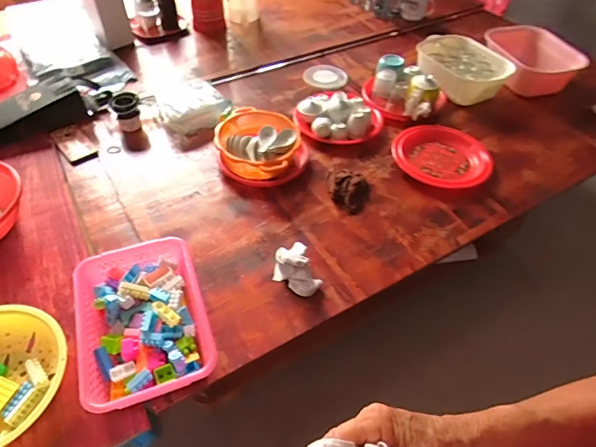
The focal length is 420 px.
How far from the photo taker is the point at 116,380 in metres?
0.696

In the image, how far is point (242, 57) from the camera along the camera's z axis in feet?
4.766

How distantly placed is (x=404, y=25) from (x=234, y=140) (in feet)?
3.089

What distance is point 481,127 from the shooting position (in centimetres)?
129.3

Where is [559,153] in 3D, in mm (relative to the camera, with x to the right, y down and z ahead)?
(758, -202, 1235)

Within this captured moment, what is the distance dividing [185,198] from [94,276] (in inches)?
11.97

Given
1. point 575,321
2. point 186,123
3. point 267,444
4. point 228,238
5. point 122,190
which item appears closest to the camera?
point 228,238

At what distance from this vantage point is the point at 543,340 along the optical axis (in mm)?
1722

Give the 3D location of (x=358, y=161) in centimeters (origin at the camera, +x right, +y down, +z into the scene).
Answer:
(16.2, -16.7, 113.3)

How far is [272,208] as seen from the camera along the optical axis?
39.35 inches

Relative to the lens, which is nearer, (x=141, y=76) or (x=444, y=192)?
(x=444, y=192)

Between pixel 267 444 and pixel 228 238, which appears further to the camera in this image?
pixel 267 444

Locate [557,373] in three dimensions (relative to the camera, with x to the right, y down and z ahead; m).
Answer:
(1.057, 0.611, 1.728)

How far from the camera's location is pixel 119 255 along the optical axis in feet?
2.697

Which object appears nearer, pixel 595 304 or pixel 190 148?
pixel 190 148

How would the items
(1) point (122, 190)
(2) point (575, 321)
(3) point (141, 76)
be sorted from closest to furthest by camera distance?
(1) point (122, 190)
(3) point (141, 76)
(2) point (575, 321)

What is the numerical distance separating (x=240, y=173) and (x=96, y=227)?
36.1cm

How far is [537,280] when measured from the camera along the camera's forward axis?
1.710 m

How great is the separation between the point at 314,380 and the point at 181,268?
0.875 metres

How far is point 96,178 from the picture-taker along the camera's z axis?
104.2cm

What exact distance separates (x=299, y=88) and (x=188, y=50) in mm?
428

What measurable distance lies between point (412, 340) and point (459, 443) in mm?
1438

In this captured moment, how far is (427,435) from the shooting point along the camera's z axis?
0.326 m
